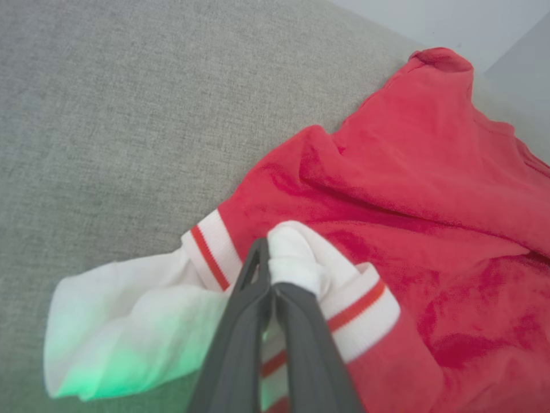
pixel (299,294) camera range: 74 mm.
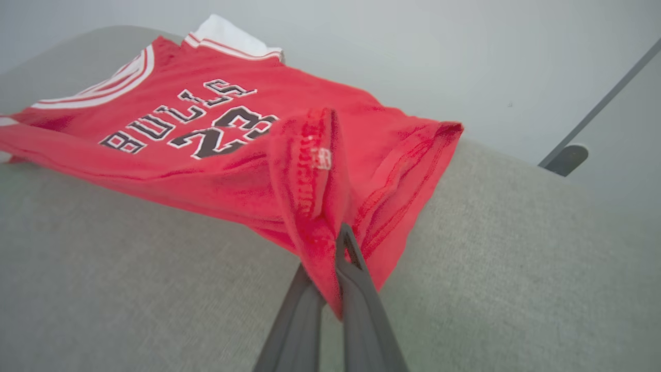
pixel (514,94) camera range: 396 mm.
